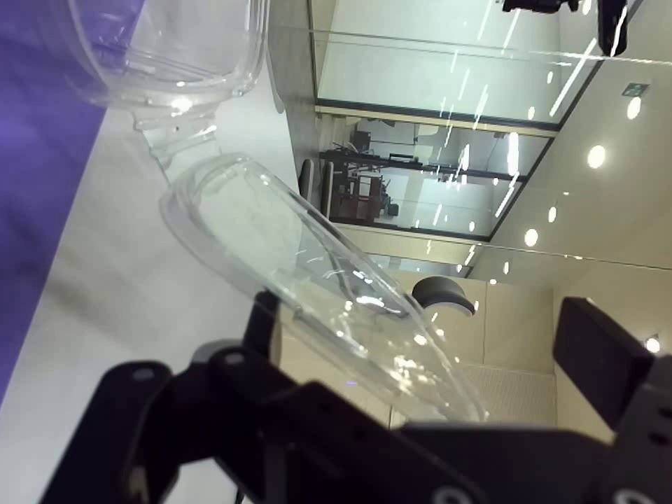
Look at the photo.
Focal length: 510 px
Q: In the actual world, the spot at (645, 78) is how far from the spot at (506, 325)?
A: 10.0 ft
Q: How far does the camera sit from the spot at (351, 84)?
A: 18.1 ft
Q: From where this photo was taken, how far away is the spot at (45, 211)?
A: 0.7 ft
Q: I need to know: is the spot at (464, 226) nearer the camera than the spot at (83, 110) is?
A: no
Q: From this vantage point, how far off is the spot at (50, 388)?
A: 0.8 ft
